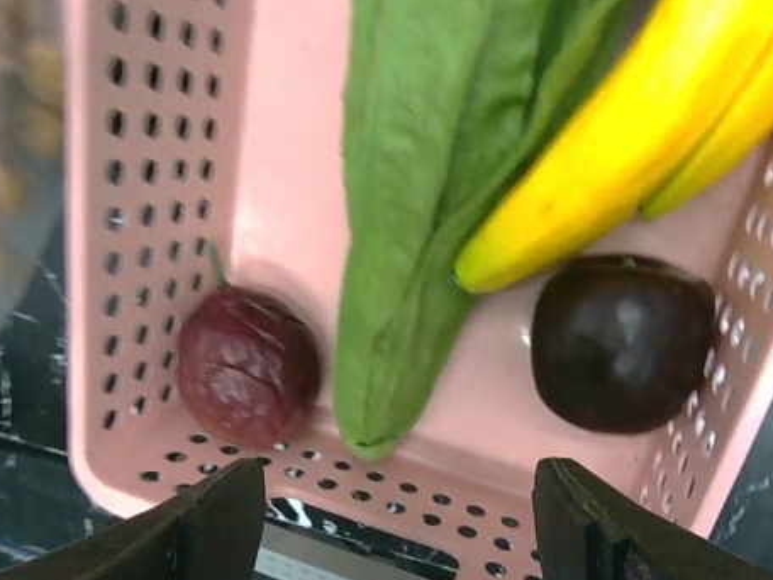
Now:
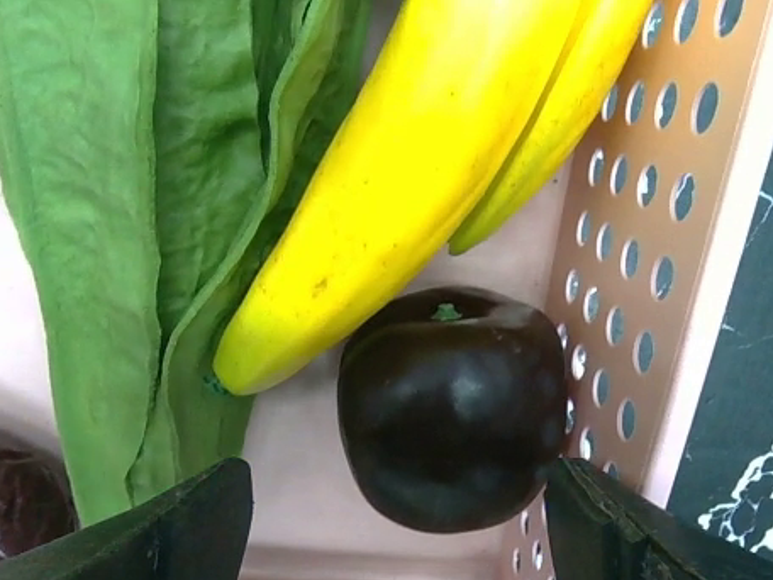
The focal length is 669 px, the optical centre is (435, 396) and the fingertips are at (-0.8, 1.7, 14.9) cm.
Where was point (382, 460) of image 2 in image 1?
[557, 365]
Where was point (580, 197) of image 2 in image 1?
[754, 195]
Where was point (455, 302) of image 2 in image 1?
[637, 259]
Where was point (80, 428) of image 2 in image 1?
[354, 295]
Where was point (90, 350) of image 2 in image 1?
[377, 239]
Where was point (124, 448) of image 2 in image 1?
[380, 316]
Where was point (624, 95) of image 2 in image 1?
out of view
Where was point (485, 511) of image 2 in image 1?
[628, 421]
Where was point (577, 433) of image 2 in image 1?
[714, 375]
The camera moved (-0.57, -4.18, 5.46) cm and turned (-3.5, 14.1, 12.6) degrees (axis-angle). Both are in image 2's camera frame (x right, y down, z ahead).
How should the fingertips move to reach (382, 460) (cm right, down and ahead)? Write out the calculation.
In image 1: (557, 365)
Lens distortion: small
Corrected for the turn = (557, 365) rotated by (3.5, -14.1, -12.6) degrees = (378, 317)
Shift in y = 317 − 460 = -143 px
Pixels from centre = 317 − 396 = -79 px
Depth = (focal length × move down − pixels from centre × move ahead) / shift = (669 × (-4.18) − (-79) × 5.46) / (-143) = (-2796.42 − (-431.34)) / (-143) = -2365.08 / (-143) = 16.5 cm
Right of the camera = (x − centre x) × depth / focal length = (382 − 435) × 16.5 / 669 = -1.3 cm
Down from the camera = (y − centre y) × depth / focal length = (460 − 396) × 16.5 / 669 = 1.6 cm
From the fingertips = (right, down, depth) − fingertips = (-1.3, 1.6, 16.5) − (-0.8, 1.7, 14.9) = (-0.5, -0.1, 1.6) cm
Would the fingertips close on that exact spot? maybe
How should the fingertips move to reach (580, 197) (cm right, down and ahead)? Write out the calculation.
In image 1: (754, 195)
Lens distortion: small
Corrected for the turn = (754, 195) rotated by (3.5, -14.1, -12.6) degrees = (524, 122)
Shift in y = 122 − 197 = -75 px
Pixels from centre = 122 − 396 = -274 px
Depth = (focal length × move down − pixels from centre × move ahead) / shift = (669 × (-4.18) − (-274) × 5.46) / (-75) = (-2796.42 − (-1496.04)) / (-75) = -1300.38 / (-75) = 17.3 cm
Right of the camera = (x − centre x) × depth / focal length = (580 − 435) × 17.3 / 669 = 3.7 cm
Down from the camera = (y − centre y) × depth / focal length = (197 − 396) × 17.3 / 669 = -5.1 cm
From the fingertips = (right, down, depth) − fingertips = (3.7, -5.1, 17.3) − (-0.8, 1.7, 14.9) = (4.5, -6.8, 2.4) cm
Would the fingertips close on that exact spot? no
